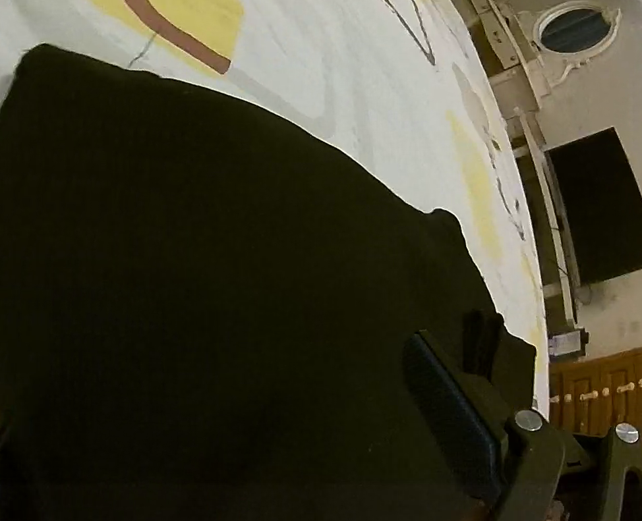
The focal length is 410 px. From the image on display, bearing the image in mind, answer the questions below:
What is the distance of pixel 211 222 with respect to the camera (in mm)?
126

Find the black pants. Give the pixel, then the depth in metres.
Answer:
(187, 283), 0.116 metres

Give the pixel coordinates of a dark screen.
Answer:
(602,205)

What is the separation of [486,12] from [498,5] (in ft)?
0.971

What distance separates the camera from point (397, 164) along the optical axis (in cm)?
31.2

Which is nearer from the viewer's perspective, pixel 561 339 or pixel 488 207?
pixel 488 207

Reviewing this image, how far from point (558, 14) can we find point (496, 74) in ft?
3.610

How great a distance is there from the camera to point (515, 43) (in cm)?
224.7

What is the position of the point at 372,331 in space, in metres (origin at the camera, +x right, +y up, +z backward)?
(0.023, -0.032, -0.178)

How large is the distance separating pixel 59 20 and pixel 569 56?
10.561 feet

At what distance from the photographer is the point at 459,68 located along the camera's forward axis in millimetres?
797

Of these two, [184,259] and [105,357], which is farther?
[184,259]

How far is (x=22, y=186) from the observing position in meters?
0.082

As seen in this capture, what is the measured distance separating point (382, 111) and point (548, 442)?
0.298 meters

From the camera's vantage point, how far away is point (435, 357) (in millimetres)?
102

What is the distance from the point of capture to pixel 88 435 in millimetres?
85

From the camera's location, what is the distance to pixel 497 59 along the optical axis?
2.261m

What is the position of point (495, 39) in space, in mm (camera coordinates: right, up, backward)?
(1252, 1418, -2257)

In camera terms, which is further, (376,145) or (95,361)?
(376,145)
